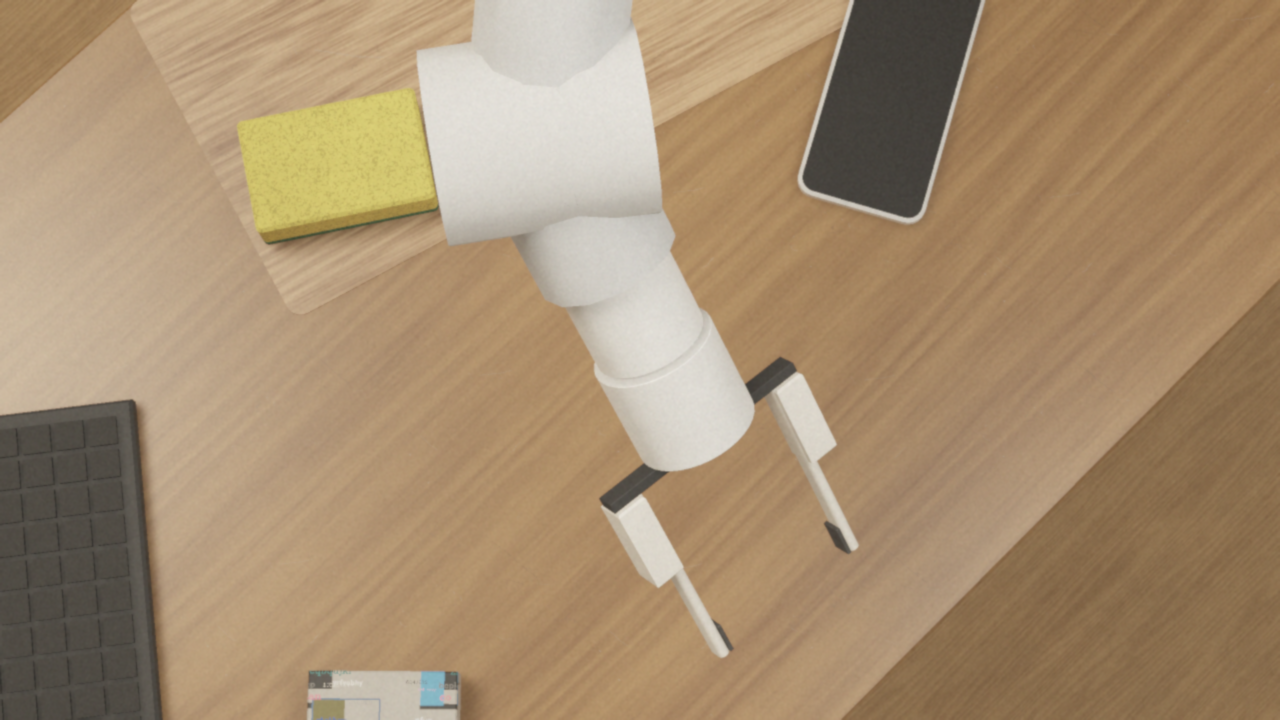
Question: What distance separates the sponge near column 337, row 166 from the camera? Measure in feet.
Answer: around 4.3 feet

Question: What is the distance between the camera and the point at column 88, row 719? Measure in feet.
Answer: around 4.2 feet

Question: What's the distance to the point at column 542, row 395 from the camera position? Measure in feet.
Answer: around 4.3 feet

Question: I'd like the distance from the camera to the point at column 79, row 461. Measure in feet.
Answer: around 4.2 feet

